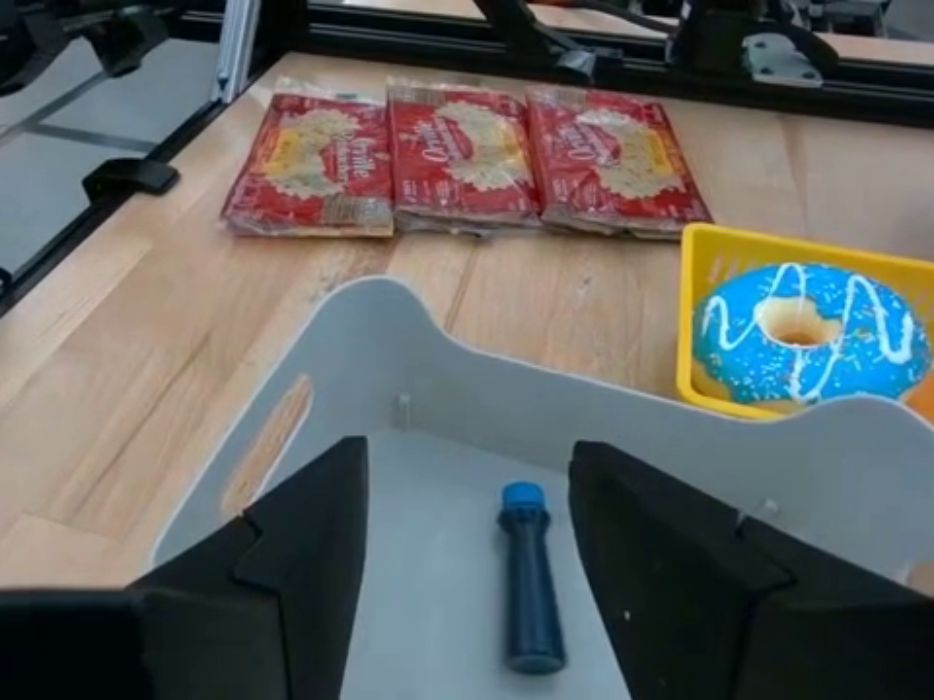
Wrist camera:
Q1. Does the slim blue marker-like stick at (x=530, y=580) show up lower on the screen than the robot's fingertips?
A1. yes

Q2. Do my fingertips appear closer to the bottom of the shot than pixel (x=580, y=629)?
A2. no

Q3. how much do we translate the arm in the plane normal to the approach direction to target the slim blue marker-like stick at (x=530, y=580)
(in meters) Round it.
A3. right 0.03 m and down 0.10 m

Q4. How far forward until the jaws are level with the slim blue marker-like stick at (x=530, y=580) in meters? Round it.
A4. about 0.08 m

